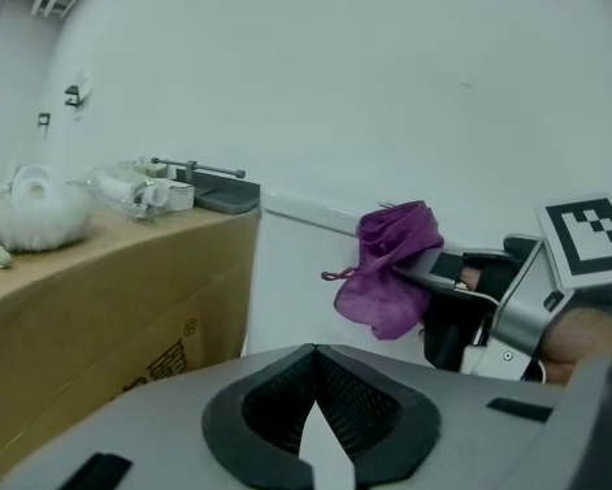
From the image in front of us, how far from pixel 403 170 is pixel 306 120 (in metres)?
0.240

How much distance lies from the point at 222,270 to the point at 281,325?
17.9 centimetres

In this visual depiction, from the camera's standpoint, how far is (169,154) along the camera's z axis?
1.663 ft

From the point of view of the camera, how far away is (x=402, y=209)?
16.4cm

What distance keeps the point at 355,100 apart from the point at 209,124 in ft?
1.230

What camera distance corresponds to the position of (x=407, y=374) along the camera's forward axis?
0.069m

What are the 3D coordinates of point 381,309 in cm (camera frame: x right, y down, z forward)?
(6.4, 5.6, 15.6)

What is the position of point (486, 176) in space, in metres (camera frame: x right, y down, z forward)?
(0.397, -0.154, 0.325)

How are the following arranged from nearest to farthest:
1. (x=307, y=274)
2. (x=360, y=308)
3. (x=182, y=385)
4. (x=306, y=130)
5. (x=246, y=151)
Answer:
(x=182, y=385) < (x=360, y=308) < (x=307, y=274) < (x=306, y=130) < (x=246, y=151)

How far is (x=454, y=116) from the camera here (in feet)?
1.025

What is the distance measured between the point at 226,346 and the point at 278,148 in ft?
1.664

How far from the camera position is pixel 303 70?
36.3 cm

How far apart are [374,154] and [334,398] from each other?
1.387 feet

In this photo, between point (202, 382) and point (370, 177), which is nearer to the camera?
point (202, 382)

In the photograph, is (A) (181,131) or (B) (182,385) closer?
(B) (182,385)

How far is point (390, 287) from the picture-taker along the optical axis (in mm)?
159

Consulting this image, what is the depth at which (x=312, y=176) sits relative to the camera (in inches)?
16.80

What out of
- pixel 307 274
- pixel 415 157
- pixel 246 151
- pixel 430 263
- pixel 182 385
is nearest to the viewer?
pixel 182 385

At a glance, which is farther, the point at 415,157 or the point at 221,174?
the point at 221,174

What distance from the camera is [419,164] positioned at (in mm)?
362

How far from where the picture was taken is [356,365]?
79mm

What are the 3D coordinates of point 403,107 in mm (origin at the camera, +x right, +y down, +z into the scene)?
(203, -292, 337)

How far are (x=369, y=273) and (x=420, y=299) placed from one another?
0.049 metres
